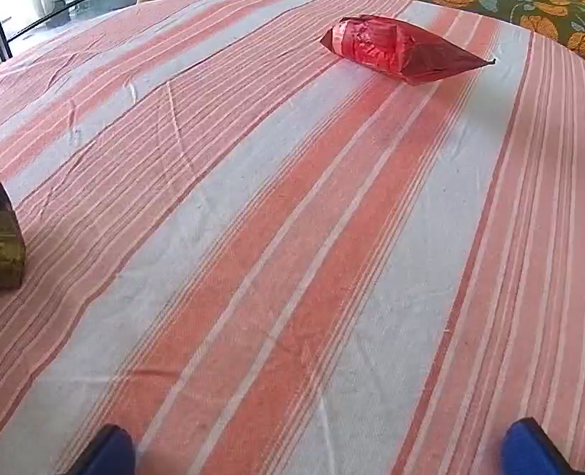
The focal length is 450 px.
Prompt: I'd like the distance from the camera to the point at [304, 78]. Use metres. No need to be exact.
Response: About 0.25 m from the camera.

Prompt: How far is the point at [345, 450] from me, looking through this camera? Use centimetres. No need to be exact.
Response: I'd say 10 cm.

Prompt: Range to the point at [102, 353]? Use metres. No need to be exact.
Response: Approximately 0.13 m.

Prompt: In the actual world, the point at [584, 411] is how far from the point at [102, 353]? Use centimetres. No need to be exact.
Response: It comes to 15 cm.

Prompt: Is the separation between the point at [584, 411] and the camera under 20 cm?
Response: Yes.

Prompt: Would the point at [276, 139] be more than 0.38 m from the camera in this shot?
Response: No.

